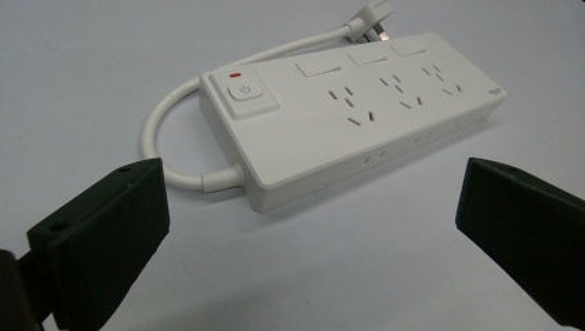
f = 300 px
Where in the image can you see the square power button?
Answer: (244, 90)
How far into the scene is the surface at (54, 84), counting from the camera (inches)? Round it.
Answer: About 7 inches.
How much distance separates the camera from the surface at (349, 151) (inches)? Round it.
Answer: About 6 inches.
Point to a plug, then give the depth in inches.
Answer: (373, 15), 10 inches
